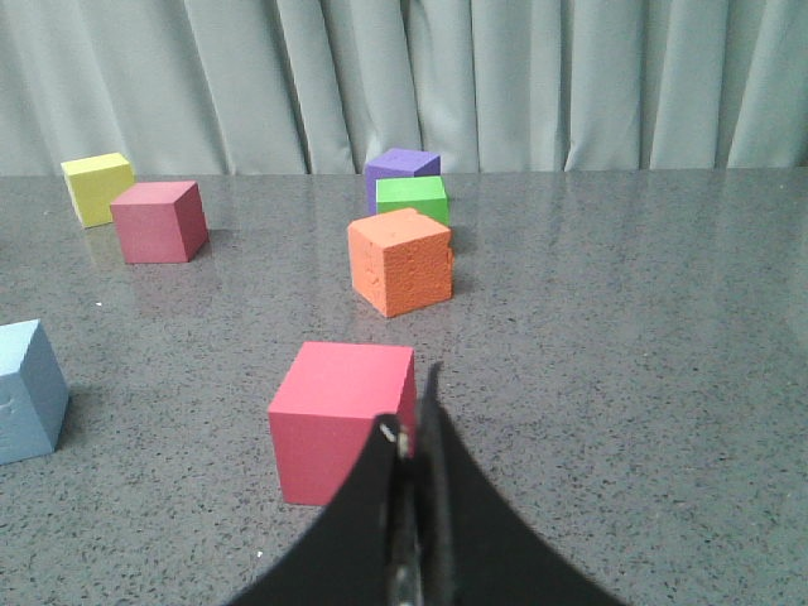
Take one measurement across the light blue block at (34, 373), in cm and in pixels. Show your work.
Actual span ≈ 8.0 cm
Edges: (34, 321), (34, 456)
Apparent span = 456 - 321 = 135 px
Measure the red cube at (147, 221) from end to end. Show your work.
Actual span ≈ 8.2 cm
Edges: (115, 223), (205, 220)
Apparent span = √((205 - 115)² + (223 - 220)²) = 90 px
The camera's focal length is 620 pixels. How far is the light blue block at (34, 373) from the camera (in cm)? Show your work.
Distance from the camera = focal length · actual span / apparent span = 620 · 8.0 / 135 = 36.7 cm
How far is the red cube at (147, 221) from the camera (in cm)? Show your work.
Distance from the camera = focal length · actual span / apparent span = 620 · 8.2 / 90 = 56.5 cm
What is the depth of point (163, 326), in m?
0.486
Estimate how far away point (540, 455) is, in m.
0.342
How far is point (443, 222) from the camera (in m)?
0.549
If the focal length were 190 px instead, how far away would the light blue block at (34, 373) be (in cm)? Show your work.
Distance from the camera = focal length · actual span / apparent span = 190 · 8.0 / 135 = 11.3 cm
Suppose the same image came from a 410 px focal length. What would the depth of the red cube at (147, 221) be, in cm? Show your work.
Distance from the camera = focal length · actual span / apparent span = 410 · 8.2 / 90 = 37.4 cm
